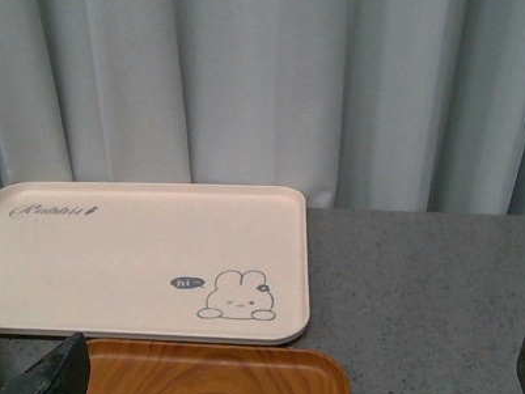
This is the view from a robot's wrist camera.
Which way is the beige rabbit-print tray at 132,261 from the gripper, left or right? left
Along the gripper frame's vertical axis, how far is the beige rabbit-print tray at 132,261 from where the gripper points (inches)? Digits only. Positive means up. -8.7
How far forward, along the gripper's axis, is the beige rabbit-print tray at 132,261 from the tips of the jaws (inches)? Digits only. 14.3
